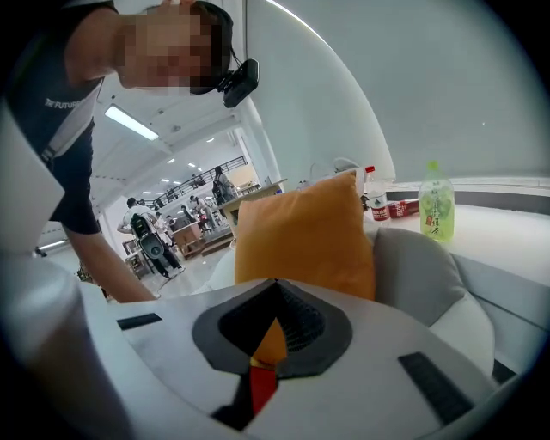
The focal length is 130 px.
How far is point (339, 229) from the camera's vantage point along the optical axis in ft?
0.853

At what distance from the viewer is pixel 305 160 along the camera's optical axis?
47.78 inches

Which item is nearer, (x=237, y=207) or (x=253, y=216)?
(x=253, y=216)

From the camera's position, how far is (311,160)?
1.116 m

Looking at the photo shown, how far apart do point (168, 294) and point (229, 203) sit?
1.696m

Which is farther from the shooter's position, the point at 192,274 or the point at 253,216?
the point at 192,274

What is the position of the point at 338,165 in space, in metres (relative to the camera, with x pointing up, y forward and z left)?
(0.350, 0.823, -0.436)

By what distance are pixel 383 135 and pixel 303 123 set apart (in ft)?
2.410

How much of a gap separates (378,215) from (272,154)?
6.515 feet

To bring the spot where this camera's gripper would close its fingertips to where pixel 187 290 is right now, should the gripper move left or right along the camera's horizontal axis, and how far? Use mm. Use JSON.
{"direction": "left", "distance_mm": 1148}

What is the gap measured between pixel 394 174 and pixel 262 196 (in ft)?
3.556

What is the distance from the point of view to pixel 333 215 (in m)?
0.269

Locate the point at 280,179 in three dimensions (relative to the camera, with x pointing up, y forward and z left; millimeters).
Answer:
(616, 2143, -83)

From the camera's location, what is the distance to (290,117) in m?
1.072

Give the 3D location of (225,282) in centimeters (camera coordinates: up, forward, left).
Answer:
(-24.4, 42.8, 18.3)

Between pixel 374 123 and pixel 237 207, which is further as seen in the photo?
pixel 237 207

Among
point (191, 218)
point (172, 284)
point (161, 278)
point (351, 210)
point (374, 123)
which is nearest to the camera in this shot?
point (351, 210)

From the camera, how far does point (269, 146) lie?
79.63 inches

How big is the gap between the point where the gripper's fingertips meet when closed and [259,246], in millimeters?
210

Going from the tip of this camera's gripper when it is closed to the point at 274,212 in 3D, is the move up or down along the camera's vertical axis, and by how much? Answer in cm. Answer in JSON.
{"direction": "up", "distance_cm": 6.1}

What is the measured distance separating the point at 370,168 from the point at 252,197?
103.5cm

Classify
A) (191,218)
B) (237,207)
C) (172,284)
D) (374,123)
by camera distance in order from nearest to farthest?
(374,123) → (237,207) → (172,284) → (191,218)

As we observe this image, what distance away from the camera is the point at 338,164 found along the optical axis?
32.31 inches

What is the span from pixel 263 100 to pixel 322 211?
1.935 metres

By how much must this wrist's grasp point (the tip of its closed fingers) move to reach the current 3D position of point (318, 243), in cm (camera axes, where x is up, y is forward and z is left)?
(-0.7, 15.9, -9.8)

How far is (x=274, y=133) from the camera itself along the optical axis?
1627mm

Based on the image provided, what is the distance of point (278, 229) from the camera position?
0.309 metres
